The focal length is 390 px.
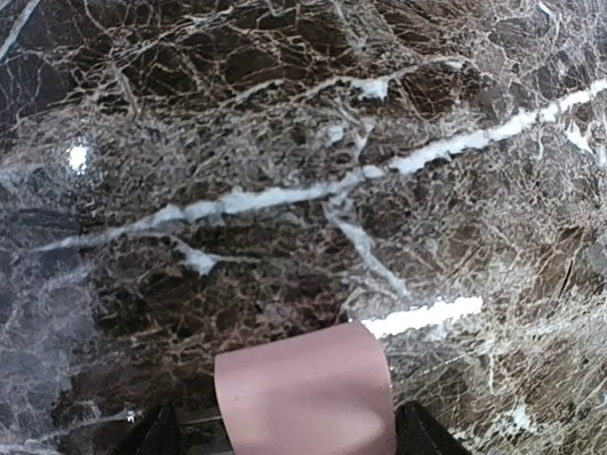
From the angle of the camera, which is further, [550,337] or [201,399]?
[550,337]

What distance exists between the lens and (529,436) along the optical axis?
14.8 centimetres

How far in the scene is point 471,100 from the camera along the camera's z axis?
4.70 inches

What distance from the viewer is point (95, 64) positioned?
0.092 meters

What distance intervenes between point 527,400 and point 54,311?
0.607 ft

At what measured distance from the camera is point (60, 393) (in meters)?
0.099

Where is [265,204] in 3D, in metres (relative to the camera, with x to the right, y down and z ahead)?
(-0.010, -0.006, 0.107)

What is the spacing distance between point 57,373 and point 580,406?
233 millimetres

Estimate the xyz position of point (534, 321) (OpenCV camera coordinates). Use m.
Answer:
(0.093, 0.038, 0.137)

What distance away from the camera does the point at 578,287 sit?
14.3cm

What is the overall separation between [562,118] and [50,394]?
8.29 inches

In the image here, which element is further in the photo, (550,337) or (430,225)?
(550,337)

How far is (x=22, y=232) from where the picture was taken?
3.62 inches

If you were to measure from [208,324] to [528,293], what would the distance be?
0.386 ft

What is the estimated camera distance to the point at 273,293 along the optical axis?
0.111m

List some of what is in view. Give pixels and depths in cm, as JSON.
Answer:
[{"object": "pink plug", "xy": [304, 405], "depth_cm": 8.4}]

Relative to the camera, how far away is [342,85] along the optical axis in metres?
0.109

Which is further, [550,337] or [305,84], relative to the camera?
[550,337]
